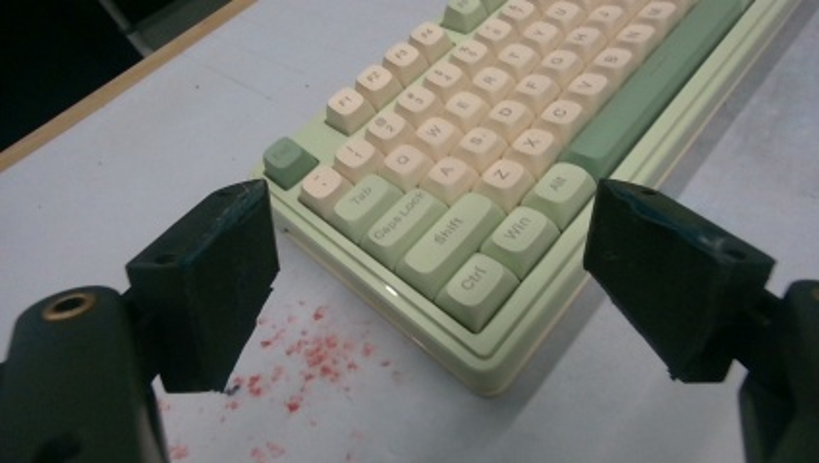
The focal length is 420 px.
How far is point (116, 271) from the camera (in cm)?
22.1
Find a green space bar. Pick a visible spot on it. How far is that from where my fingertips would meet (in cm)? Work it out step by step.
Where the fingertips would meet: pixel (428, 213), depth ≈ 10.8 cm
Green space bar: pixel (619, 126), depth ≈ 15.5 cm
Ahead = object depth - fingertip depth = 15.5 - 10.8 = 4.7 cm
Right of the fingertips ≈ 7.3 cm
Down from the fingertips ≈ -3.5 cm
Total distance = √(ahead² + right² + down²) = √(4.7² + 7.3² + (-3.5)²) = 9.4 cm
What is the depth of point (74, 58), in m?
1.330
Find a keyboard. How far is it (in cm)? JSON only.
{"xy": [534, 97], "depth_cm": 17.2}
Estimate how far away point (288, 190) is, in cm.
18.1
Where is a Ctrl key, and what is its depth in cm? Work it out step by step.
Position in the image: (481, 284)
Edge pixels: (455, 317), (499, 263)
Apparent span = √((499 - 455)² + (317 - 263)²) = 70 px
Physical span ≈ 2.2 cm
Distance from the camera = focal length · physical span / apparent span = 420 · 2.2 / 70 = 13.2 cm
